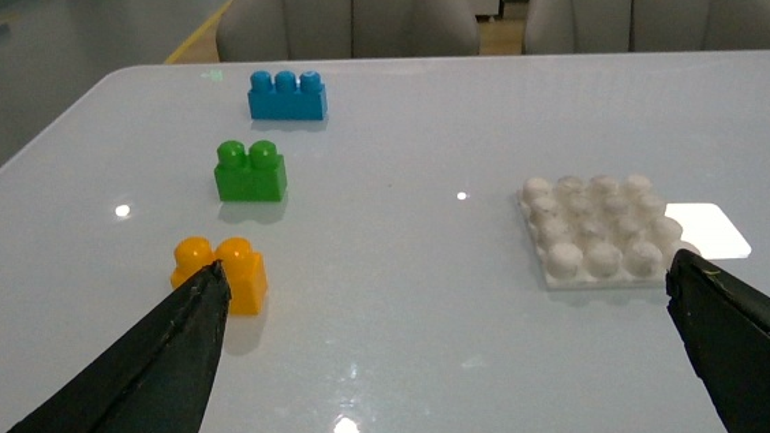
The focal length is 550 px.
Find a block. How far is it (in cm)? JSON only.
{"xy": [284, 99], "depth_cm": 70.5}
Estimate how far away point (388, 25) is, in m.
1.043
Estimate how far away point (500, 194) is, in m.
0.565
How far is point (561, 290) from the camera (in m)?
0.445
